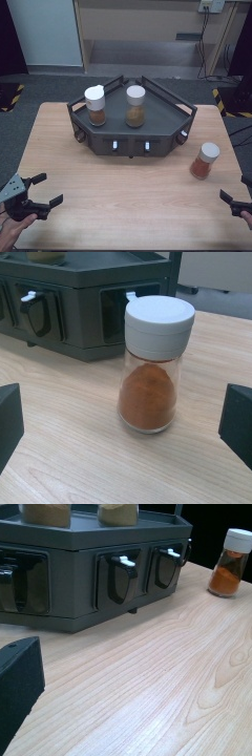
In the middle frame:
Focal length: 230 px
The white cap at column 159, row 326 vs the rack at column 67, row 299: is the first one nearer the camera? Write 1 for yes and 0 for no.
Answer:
1
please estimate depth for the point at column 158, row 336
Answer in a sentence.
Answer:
It's about 21 centimetres away.
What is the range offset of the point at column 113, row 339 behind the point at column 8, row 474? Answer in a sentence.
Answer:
I'd say 15 centimetres.
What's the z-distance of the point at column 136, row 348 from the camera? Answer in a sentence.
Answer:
I'd say 23 centimetres.
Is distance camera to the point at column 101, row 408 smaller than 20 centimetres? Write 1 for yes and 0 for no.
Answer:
0
